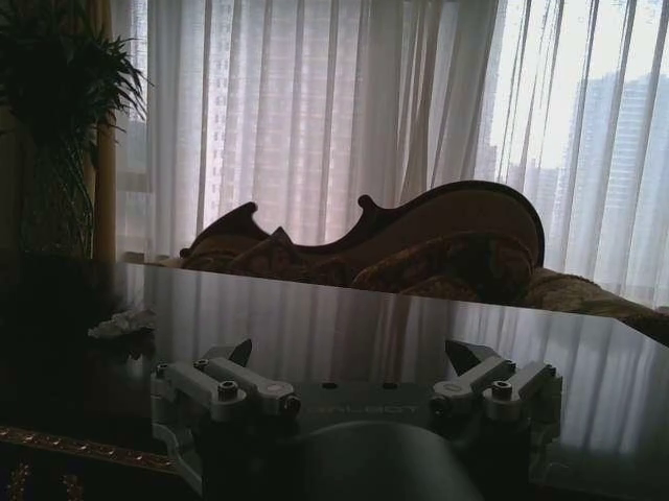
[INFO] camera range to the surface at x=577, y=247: 231.1 centimeters
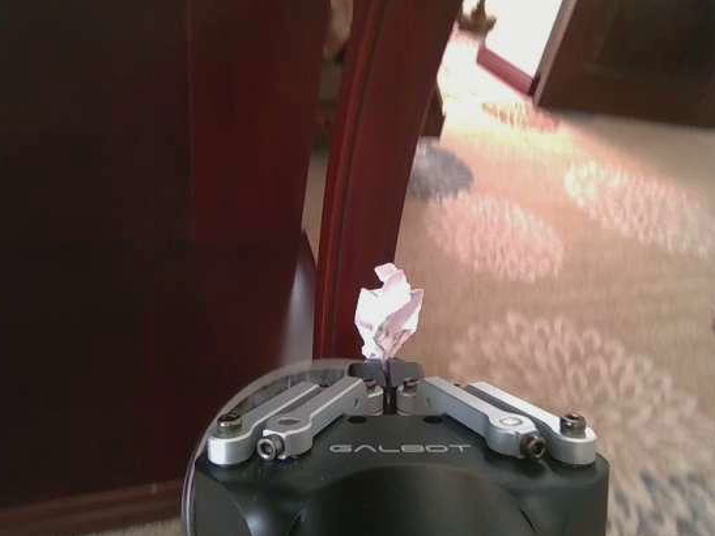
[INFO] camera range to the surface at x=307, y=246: 88.1 centimeters
